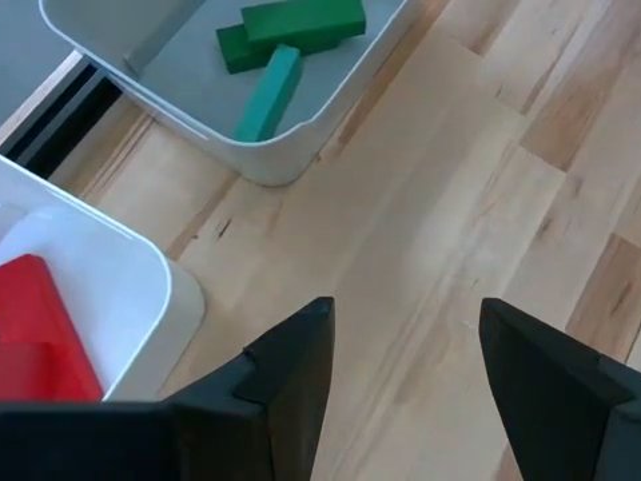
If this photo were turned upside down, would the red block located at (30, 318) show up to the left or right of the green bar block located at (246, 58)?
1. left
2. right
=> 2
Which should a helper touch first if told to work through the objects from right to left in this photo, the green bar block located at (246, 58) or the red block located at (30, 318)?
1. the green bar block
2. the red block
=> 1
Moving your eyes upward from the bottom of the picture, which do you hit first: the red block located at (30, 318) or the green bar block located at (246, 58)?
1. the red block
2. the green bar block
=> 1
